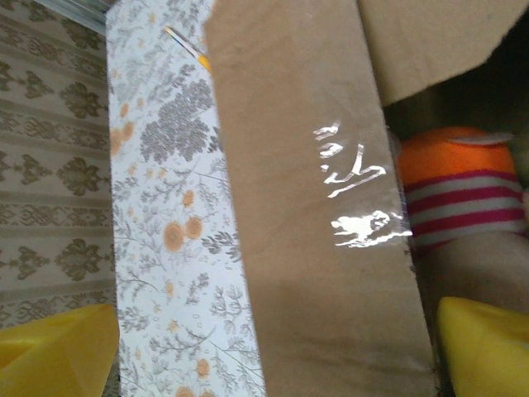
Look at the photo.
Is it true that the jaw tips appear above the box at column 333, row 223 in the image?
No
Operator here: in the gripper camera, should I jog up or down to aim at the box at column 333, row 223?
Up
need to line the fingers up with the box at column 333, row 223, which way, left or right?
Right
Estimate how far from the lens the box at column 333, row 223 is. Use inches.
4in
